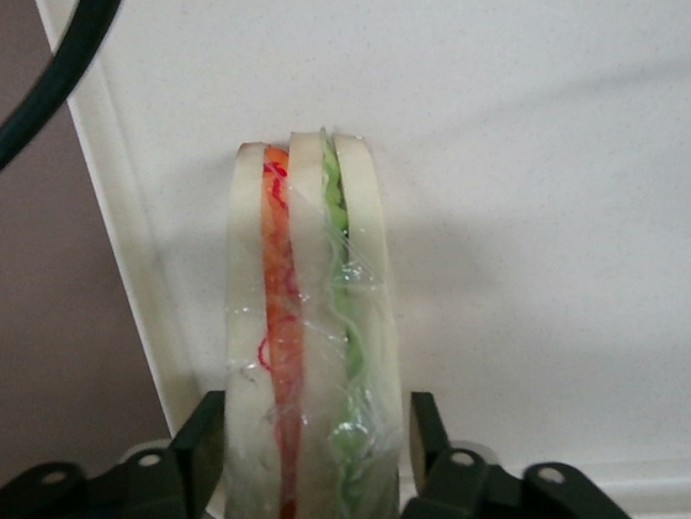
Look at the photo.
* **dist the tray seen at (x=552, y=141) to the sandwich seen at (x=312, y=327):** 10.6 centimeters
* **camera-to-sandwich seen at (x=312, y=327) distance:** 13.2 centimeters
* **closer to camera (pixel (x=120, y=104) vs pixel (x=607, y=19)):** Pixel (x=607, y=19)
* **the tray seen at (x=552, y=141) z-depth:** 16.4 centimeters
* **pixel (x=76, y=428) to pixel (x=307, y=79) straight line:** 19.7 centimeters
